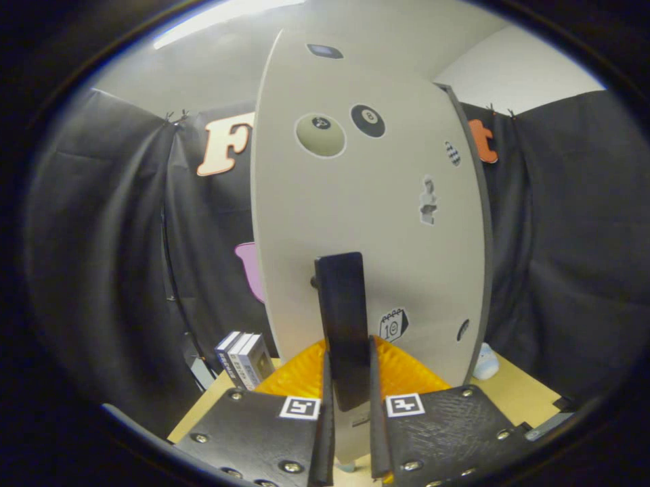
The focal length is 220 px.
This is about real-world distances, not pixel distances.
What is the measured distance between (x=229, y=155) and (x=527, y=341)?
6.198 ft

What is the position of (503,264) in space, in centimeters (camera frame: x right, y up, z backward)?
(87.8, -11.4, -83.7)

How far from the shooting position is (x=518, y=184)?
791mm

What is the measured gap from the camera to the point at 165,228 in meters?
0.762

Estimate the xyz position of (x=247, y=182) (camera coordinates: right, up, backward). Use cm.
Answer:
(-30.0, 26.4, -78.5)

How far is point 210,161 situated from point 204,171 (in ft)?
0.167

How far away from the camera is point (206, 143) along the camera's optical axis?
0.777m

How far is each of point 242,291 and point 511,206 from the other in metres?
1.315

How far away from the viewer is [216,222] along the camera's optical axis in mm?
797

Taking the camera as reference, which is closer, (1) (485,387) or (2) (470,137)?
(2) (470,137)

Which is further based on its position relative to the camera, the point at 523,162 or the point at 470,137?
the point at 523,162

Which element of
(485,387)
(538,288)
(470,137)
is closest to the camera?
(470,137)

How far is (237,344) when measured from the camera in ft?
1.918

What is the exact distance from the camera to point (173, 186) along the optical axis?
2.562ft

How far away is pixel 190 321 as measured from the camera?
2.574 ft

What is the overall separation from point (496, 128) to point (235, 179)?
133.7 cm

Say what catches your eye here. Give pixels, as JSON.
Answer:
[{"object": "calendar-like sticker", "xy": [393, 325]}, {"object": "light wooden table", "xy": [517, 388]}, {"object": "dark upright handle", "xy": [342, 325]}, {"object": "cabinet door", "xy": [370, 203]}]

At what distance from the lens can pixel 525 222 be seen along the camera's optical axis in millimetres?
805
